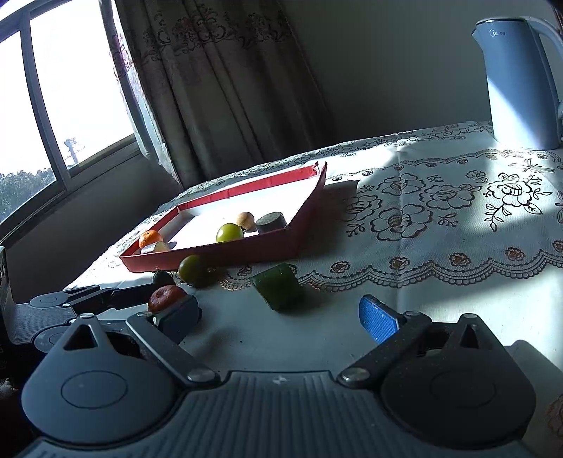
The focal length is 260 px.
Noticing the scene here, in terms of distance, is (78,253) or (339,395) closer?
(339,395)

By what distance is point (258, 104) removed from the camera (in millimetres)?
1003

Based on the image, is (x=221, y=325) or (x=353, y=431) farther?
(x=221, y=325)

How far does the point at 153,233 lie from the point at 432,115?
3.852 ft

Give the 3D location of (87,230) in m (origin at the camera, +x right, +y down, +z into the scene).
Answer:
(-0.752, -0.015, 0.840)

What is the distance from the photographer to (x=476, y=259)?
163 mm

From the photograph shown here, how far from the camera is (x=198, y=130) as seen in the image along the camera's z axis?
848 millimetres

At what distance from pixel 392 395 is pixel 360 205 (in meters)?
0.281

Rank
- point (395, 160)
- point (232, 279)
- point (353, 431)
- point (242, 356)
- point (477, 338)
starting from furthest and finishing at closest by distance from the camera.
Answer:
point (395, 160) → point (232, 279) → point (242, 356) → point (477, 338) → point (353, 431)

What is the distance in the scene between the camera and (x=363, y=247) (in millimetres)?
235

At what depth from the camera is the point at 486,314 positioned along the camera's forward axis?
12.2 centimetres

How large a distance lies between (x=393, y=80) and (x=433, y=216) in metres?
1.069

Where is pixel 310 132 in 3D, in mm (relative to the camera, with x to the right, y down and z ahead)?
(165, -524, 1275)

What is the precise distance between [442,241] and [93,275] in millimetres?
626

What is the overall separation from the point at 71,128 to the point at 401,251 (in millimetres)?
1195

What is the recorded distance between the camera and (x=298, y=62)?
1158 millimetres

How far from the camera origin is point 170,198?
3.098 ft

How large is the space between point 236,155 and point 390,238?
0.863 m

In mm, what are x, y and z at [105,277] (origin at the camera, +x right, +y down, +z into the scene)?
(-340, 83, 430)

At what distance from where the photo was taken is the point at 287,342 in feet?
0.566

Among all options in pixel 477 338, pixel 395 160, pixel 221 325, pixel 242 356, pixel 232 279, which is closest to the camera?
pixel 477 338

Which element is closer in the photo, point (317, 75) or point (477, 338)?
point (477, 338)

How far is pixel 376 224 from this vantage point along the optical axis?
0.849 feet
